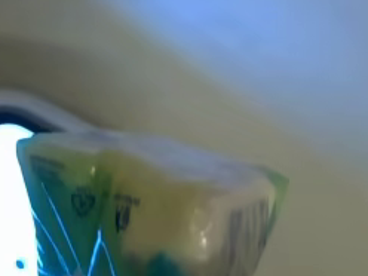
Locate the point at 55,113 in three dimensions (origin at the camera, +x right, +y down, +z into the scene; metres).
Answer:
(-0.045, -0.008, 0.168)

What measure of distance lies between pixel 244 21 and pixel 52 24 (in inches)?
3.04

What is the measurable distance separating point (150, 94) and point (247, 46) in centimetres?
4.7

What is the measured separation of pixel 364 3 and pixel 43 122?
0.108m

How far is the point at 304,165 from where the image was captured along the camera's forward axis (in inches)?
7.60

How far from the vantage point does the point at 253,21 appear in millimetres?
161

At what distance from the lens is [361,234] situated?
0.207 metres

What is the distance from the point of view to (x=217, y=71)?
179mm

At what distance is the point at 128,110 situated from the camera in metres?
0.207

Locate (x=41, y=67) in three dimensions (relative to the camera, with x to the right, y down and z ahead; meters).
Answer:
(-0.062, -0.030, 0.209)

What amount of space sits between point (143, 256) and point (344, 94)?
0.119 m

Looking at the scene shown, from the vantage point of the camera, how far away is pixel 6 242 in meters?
0.151

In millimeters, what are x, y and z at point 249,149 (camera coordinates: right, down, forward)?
(27, 5, 197)

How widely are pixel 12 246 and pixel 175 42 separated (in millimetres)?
90

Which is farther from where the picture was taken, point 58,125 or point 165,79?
point 165,79

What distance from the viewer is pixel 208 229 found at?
0.066m

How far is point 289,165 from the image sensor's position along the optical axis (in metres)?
0.196

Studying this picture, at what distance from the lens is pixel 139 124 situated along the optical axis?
0.690 ft

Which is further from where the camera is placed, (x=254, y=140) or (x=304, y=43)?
(x=254, y=140)

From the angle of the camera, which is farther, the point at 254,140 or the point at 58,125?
the point at 254,140

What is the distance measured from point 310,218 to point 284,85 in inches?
2.75
